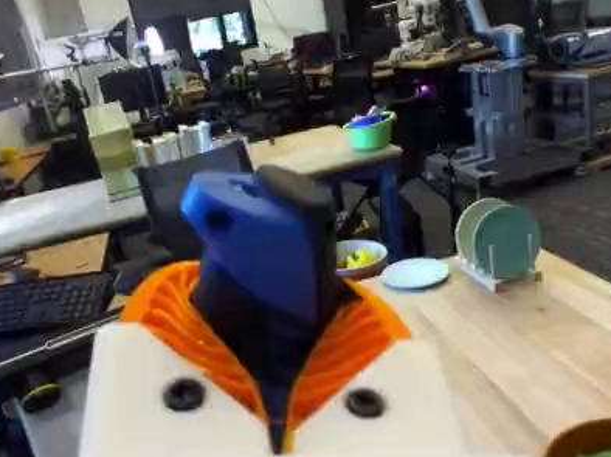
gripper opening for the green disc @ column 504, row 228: 11 cm
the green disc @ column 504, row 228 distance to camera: 88 cm
